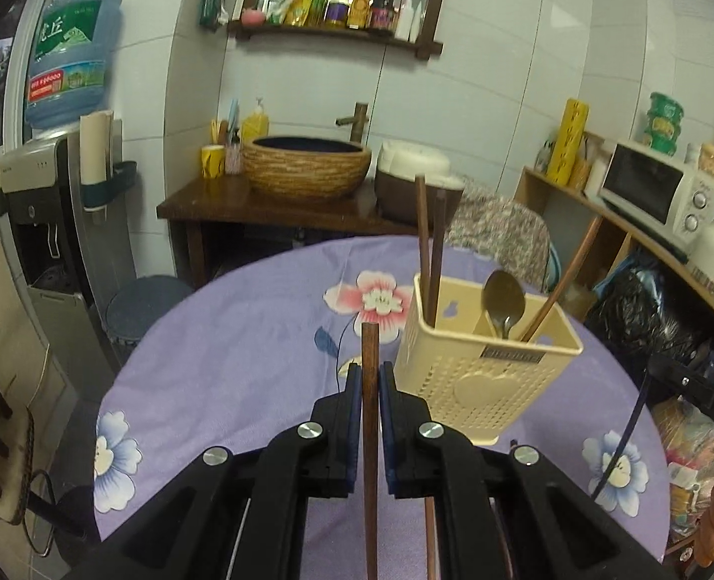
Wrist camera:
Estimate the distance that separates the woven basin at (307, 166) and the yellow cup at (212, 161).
43.3 centimeters
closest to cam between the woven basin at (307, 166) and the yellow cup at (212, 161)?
The woven basin
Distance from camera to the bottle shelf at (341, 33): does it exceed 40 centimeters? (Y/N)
Y
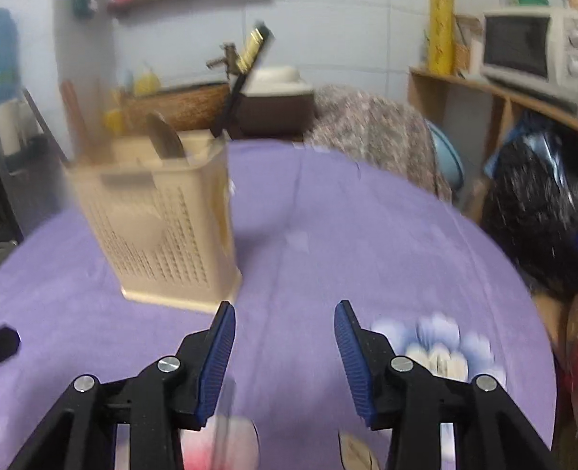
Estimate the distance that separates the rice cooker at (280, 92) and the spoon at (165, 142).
52.1 centimeters
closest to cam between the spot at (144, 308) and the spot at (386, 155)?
The spot at (144, 308)
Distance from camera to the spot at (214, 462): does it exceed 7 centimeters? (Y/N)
Y
